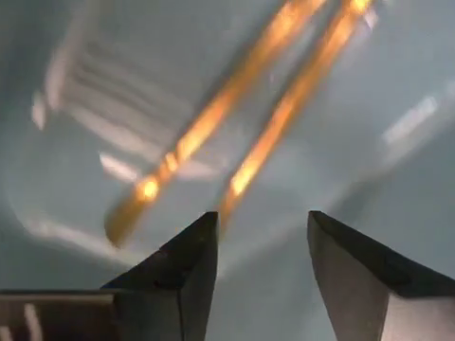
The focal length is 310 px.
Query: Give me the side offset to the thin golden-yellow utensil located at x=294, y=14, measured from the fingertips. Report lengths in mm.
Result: right by 11 mm
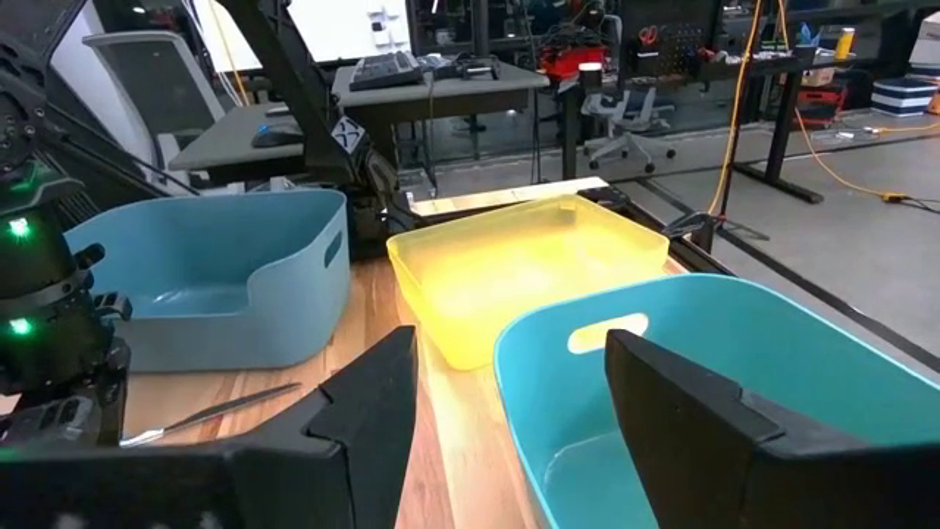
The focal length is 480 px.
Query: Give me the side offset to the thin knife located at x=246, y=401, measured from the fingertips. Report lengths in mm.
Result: left by 217 mm
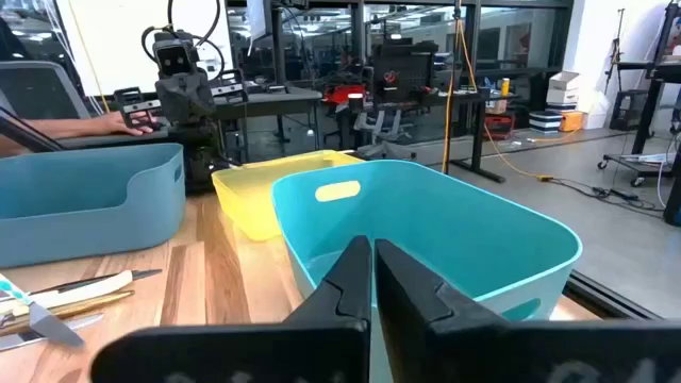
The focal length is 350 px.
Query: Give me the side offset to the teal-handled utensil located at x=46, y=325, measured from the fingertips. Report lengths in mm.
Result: left by 306 mm
